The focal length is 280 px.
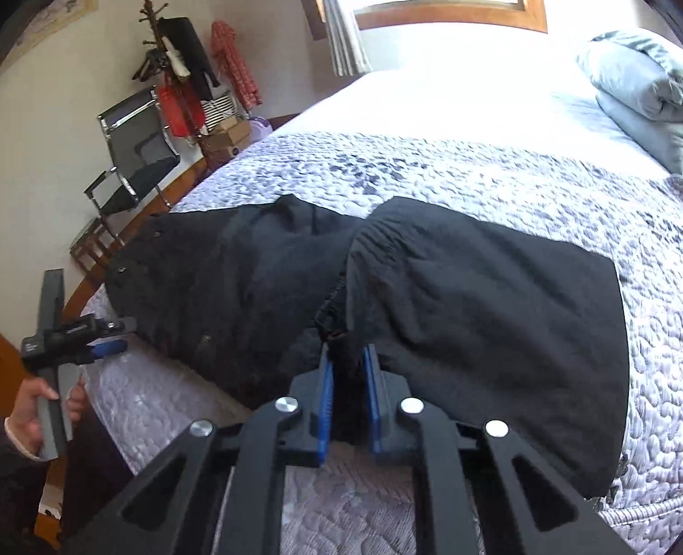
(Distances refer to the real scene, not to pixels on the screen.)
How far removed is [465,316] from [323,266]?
12.4 cm

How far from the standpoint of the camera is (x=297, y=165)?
0.558 metres

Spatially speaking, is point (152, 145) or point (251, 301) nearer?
point (251, 301)

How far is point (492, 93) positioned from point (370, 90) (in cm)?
50.5

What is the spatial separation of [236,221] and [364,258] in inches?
7.73

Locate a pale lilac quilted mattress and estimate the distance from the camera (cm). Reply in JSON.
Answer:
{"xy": [549, 201], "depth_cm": 32.4}

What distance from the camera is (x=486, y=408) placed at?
4.97 inches

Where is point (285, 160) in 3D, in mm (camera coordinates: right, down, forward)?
(-131, -273, 597)

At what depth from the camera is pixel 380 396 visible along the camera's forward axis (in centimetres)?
8.0

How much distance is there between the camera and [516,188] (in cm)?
35.9

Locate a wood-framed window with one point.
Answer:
(450, 12)

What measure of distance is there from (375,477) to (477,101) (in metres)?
1.033

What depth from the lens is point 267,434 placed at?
2.42 inches

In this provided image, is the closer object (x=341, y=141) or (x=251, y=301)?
(x=251, y=301)

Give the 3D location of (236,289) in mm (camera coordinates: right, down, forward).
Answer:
(-99, 11, 246)

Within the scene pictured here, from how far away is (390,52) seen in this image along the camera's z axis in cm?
143.3

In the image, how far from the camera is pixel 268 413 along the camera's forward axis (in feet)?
0.229

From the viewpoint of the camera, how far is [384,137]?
0.597 meters

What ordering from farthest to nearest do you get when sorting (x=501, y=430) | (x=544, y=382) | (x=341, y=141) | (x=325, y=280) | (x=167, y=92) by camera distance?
(x=167, y=92) > (x=341, y=141) > (x=325, y=280) > (x=544, y=382) > (x=501, y=430)
